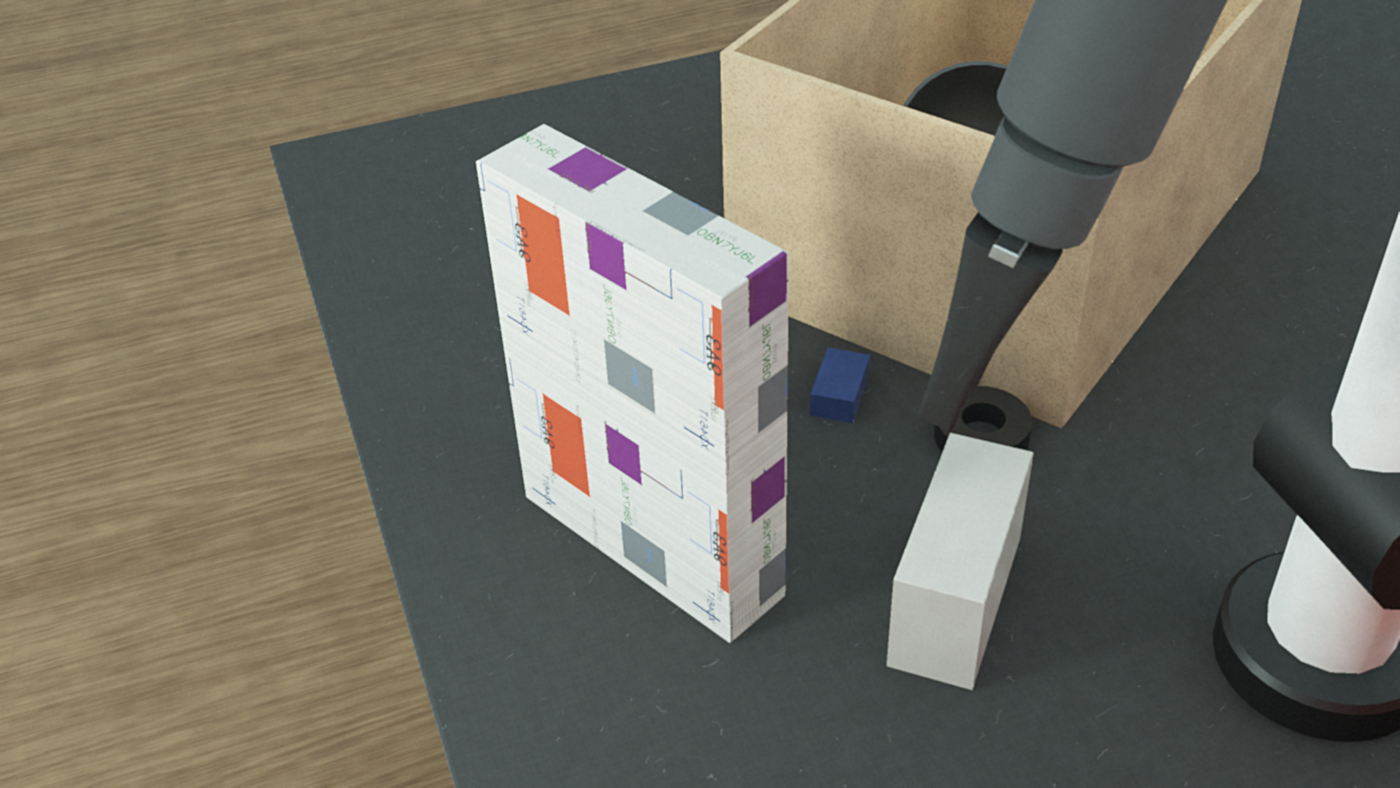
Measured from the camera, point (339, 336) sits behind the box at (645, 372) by 34.3 centimeters.
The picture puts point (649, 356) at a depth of 88.9 centimeters.
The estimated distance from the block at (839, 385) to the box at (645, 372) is 28.3 centimeters.
